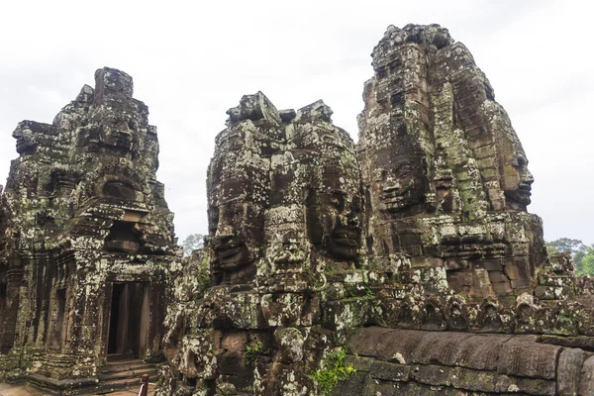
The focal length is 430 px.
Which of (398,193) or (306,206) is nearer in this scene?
(306,206)

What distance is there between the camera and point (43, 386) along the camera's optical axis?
9.29m

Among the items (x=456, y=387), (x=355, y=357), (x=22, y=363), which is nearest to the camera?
(x=456, y=387)

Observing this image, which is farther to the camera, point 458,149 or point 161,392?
point 458,149

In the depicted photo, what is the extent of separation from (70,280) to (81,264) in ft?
1.93

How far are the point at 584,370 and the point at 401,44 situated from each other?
12307 millimetres

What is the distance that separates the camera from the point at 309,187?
5.47 m

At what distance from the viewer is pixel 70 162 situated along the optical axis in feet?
41.0

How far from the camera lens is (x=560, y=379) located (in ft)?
9.23

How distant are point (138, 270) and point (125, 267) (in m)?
0.35

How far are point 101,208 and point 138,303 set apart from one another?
2.93m

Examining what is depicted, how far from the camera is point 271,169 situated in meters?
5.87

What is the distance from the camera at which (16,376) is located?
10180 mm

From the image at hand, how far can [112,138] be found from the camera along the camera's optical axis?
11.5 metres

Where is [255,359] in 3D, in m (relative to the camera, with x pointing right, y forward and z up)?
(-0.45, 4.73, -1.78)

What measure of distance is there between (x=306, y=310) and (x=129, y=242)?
8243 millimetres

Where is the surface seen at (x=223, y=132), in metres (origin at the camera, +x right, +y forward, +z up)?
(-1.07, 6.23, 0.96)

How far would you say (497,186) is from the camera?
38.3 feet

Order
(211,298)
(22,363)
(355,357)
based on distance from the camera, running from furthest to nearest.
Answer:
(22,363) → (211,298) → (355,357)

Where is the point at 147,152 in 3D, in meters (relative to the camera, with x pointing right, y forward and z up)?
(-5.18, 14.84, 1.56)

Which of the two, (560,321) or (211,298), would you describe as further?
(211,298)

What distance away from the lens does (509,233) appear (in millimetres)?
10844

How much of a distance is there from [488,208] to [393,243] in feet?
8.86
